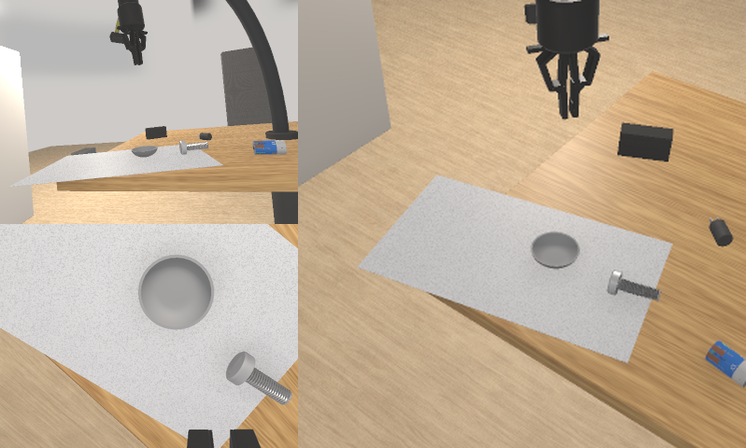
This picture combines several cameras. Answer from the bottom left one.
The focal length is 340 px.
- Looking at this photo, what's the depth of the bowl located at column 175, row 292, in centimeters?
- about 37.0 cm
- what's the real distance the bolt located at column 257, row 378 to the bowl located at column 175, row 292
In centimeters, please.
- about 13.3 cm
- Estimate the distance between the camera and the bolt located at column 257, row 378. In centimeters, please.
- about 37.3 cm
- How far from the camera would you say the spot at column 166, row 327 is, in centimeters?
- about 36.5 cm
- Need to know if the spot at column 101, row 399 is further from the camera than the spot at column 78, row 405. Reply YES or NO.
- NO
